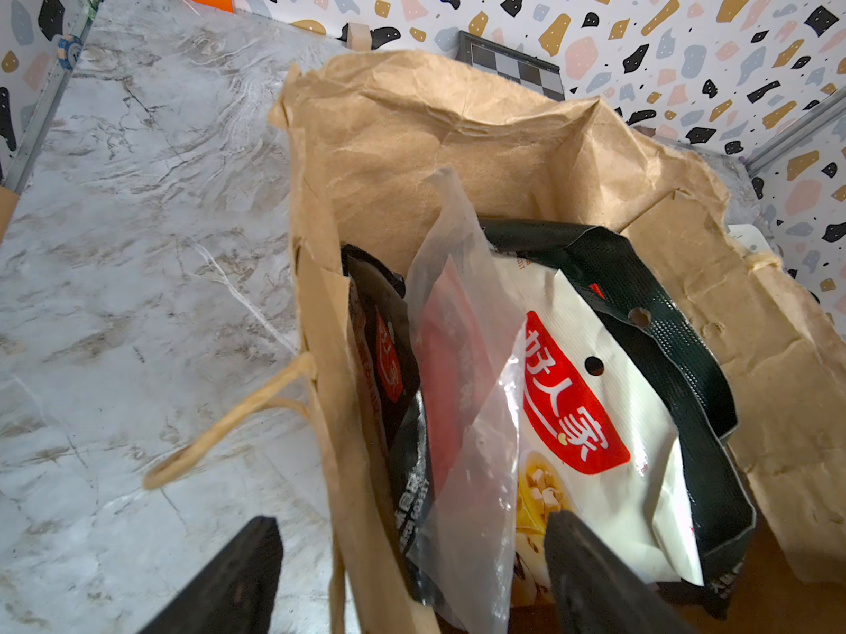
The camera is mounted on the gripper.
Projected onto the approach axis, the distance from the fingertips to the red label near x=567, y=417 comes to 5.3 cm.
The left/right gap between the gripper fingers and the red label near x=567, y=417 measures 6.3 cm right.
